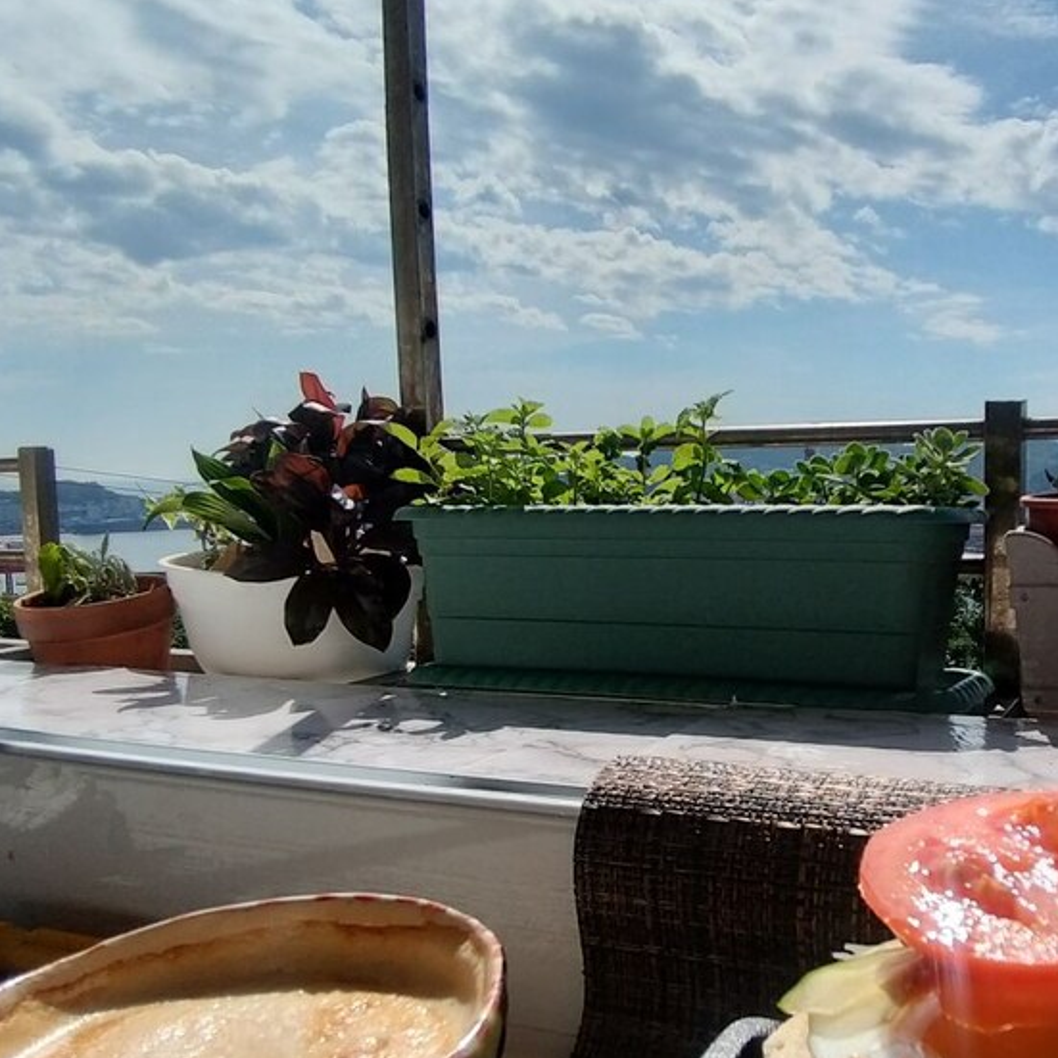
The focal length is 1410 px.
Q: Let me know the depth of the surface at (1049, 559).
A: Approximately 84.1 centimeters
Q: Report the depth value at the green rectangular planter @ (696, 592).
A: Approximately 93.5 centimeters
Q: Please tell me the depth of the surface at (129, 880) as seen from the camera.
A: Approximately 55.4 centimeters
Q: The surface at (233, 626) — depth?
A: Approximately 110.5 centimeters
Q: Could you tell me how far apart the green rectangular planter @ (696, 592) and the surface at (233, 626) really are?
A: Approximately 40.7 centimeters
